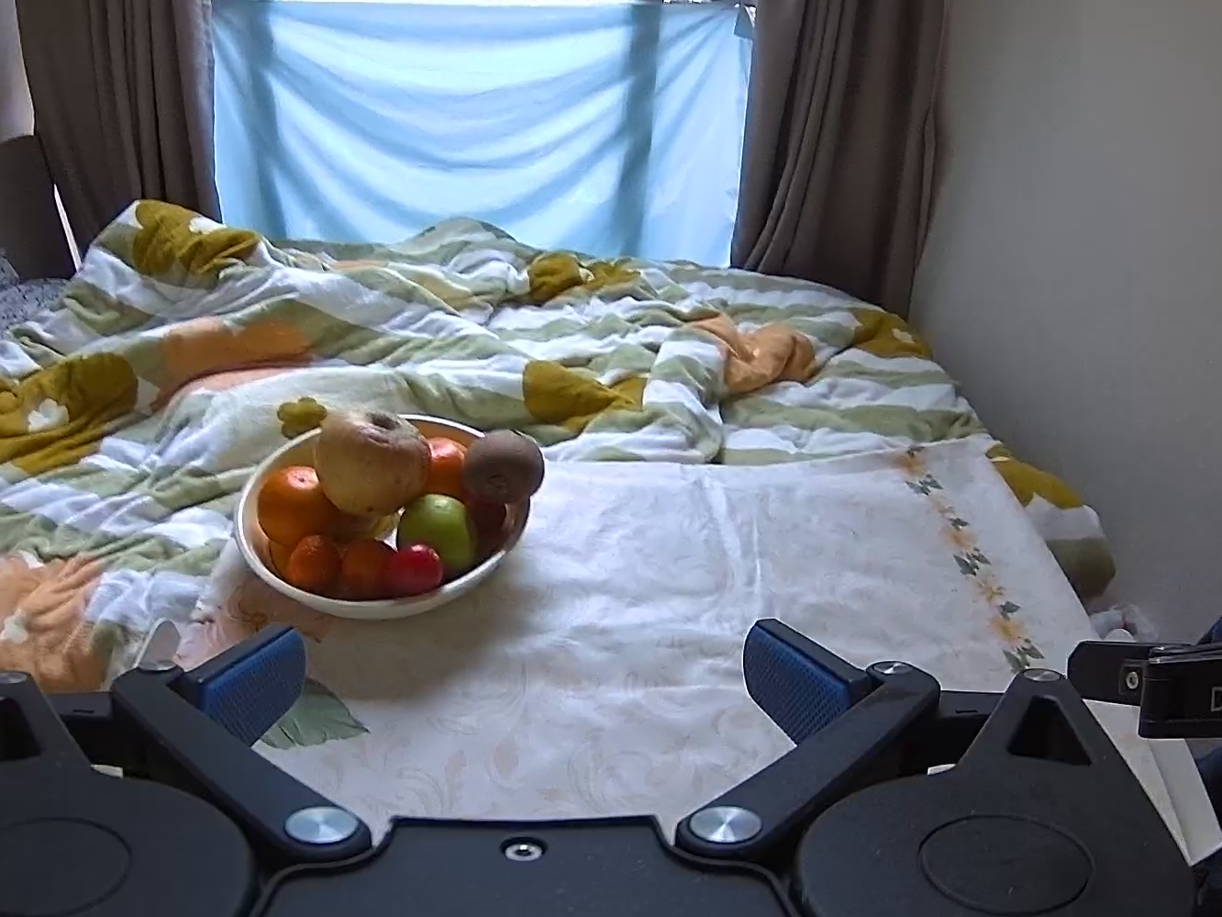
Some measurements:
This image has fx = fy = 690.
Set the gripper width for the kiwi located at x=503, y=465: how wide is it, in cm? About 4.9 centimetres.
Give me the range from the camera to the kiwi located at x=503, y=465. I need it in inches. About 16.3 inches.
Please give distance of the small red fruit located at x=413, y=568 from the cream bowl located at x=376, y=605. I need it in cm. About 2.9 centimetres.
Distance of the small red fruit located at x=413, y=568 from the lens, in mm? About 366 millimetres.
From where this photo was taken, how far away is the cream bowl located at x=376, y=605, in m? About 0.361 metres.
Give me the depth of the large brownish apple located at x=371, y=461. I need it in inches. About 14.8 inches.
